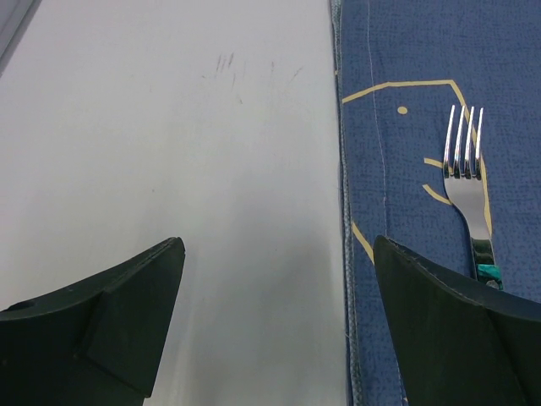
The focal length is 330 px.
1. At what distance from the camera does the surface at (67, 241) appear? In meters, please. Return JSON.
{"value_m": 0.191}
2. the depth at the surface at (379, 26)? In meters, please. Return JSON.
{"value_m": 0.254}
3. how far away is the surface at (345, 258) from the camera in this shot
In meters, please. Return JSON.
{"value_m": 0.186}
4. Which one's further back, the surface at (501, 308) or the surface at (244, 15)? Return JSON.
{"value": "surface at (244, 15)"}
